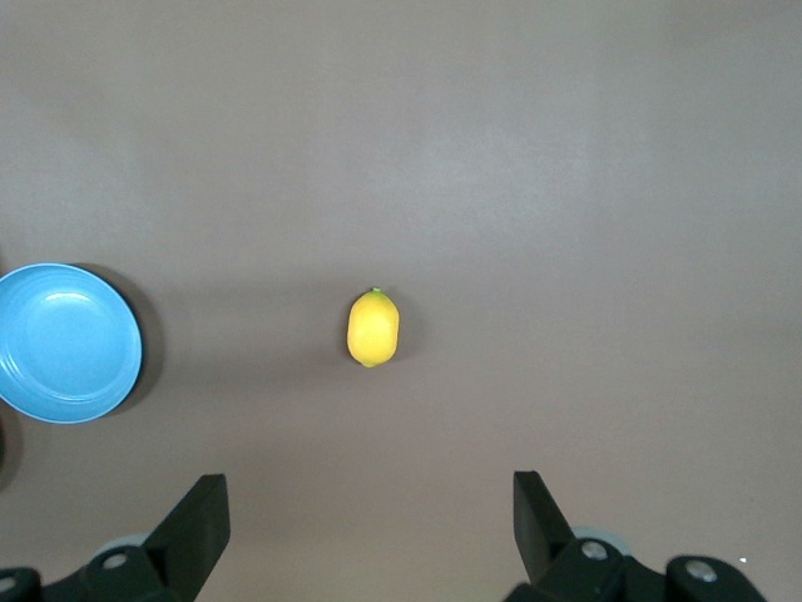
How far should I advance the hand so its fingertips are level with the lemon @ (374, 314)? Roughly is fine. 15 in.
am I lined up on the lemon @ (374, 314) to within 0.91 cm No.
